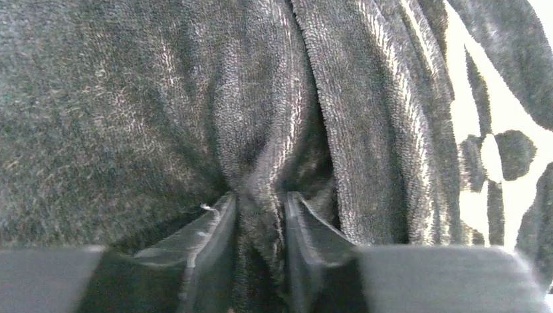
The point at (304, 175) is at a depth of 141 millimetres.
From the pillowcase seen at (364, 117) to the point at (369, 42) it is 38 millimetres.
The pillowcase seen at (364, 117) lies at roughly 138 millimetres from the camera.
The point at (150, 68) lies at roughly 142 millimetres from the camera.
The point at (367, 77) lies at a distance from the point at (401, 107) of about 22 millimetres.
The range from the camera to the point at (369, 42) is 141 millimetres.
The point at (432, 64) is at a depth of 157 millimetres.
